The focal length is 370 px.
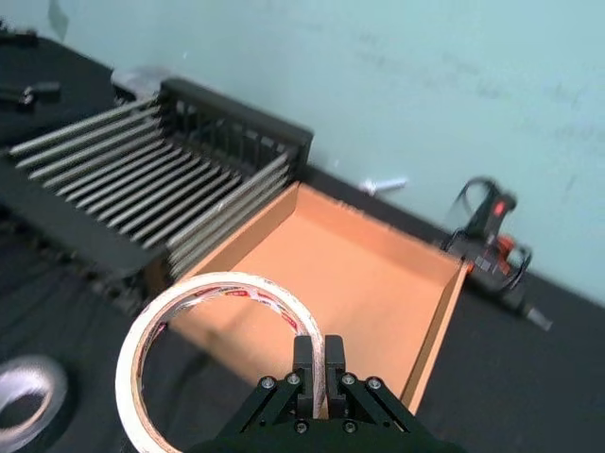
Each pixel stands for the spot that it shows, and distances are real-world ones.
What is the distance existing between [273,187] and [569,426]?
33.5 cm

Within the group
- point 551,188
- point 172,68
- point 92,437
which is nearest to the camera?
point 92,437

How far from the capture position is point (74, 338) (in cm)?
29.3

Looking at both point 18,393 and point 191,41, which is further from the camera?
point 191,41

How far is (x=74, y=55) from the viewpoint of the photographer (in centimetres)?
71.0

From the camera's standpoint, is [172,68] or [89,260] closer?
[89,260]

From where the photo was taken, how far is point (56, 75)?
63.3 centimetres

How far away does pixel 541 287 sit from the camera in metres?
0.41

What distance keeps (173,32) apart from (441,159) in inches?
17.68

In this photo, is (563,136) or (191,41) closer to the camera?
(563,136)

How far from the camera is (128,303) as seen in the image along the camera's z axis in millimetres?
317

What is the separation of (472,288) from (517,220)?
0.331ft

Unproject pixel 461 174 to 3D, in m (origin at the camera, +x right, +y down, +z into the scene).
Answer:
(0.180, -0.067, 0.427)

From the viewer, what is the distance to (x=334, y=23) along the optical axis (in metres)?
0.42

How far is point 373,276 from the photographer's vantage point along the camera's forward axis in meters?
0.39

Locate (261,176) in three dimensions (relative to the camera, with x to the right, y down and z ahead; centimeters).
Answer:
(-4.2, -5.3, 35.9)

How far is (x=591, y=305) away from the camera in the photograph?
0.40m

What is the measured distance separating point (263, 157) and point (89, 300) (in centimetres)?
24.3

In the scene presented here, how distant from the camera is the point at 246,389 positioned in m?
0.28

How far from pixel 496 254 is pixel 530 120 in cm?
13.6

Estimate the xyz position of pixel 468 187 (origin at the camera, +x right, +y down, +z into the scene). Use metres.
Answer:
(0.189, -0.052, 0.430)

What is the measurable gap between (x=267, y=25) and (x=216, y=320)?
0.38 meters

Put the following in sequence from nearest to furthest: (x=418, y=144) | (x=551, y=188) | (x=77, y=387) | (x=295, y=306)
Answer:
(x=295, y=306), (x=77, y=387), (x=551, y=188), (x=418, y=144)
